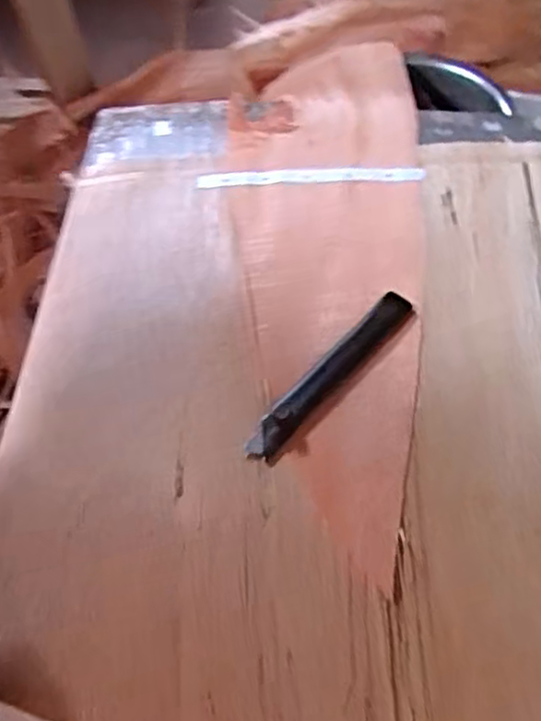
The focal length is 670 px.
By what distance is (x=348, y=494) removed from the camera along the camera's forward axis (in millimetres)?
398

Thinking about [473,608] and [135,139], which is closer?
[473,608]

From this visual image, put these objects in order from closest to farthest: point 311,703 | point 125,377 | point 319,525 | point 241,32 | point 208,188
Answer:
point 311,703 → point 319,525 → point 125,377 → point 208,188 → point 241,32

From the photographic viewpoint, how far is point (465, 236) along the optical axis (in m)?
0.50

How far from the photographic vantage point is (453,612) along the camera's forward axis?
0.36 m

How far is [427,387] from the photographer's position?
0.43 meters

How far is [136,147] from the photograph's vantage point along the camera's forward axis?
601 mm

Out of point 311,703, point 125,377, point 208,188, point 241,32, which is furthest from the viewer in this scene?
point 241,32

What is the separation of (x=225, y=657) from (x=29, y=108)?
5.553 ft

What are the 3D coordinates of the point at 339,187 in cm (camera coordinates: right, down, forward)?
(5.6, -13.7, 53.7)

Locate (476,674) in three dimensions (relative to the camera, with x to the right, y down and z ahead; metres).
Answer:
(0.108, 0.165, 0.342)

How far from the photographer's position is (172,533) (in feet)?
1.32

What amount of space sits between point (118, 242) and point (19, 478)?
0.20m

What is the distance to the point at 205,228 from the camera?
0.52 m

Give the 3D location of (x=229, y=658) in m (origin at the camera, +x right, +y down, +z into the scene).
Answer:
(-0.021, 0.160, 0.359)

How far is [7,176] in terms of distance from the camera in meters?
1.56

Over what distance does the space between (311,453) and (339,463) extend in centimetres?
1.9

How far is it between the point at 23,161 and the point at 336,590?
1439 millimetres

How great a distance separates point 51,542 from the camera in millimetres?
406

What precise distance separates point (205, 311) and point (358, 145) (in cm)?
19.4

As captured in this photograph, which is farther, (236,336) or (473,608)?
(236,336)

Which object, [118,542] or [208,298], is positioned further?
[208,298]

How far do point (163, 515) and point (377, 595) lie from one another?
0.444 feet
